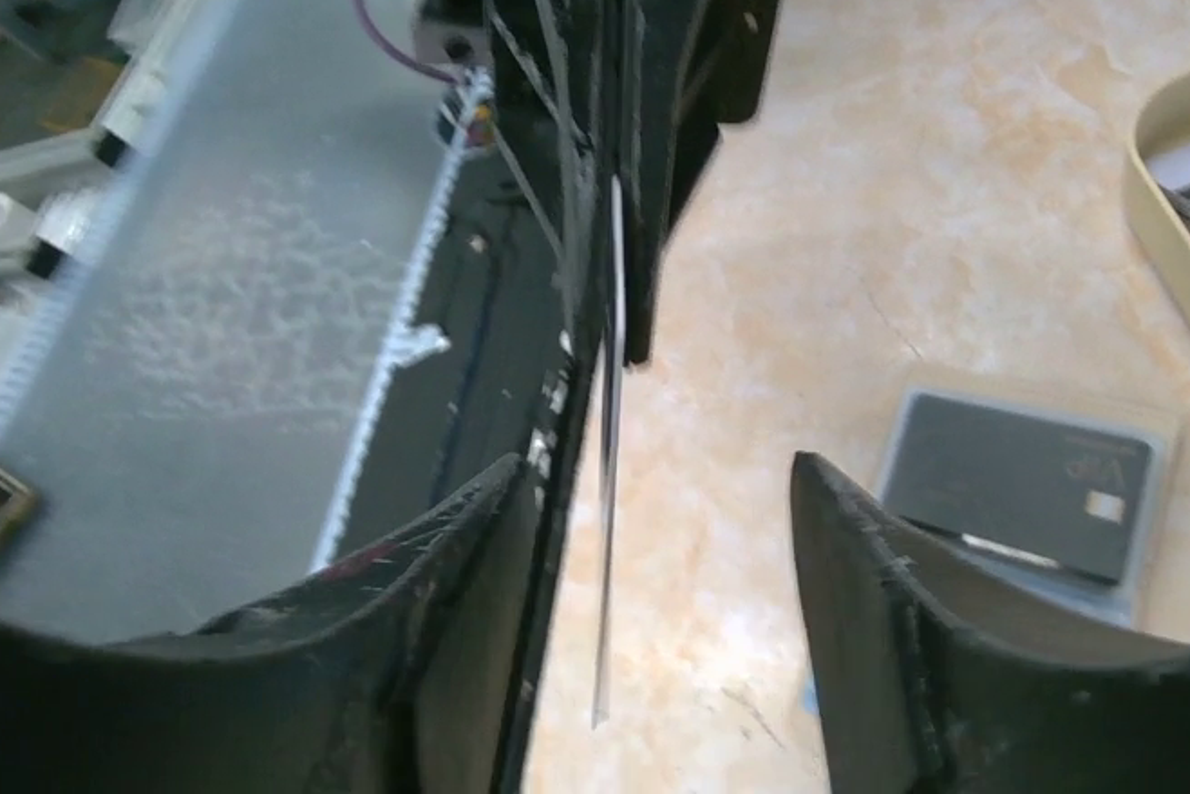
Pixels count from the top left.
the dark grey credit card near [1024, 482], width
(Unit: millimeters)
52mm.

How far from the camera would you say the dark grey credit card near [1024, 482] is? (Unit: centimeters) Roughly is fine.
29cm.

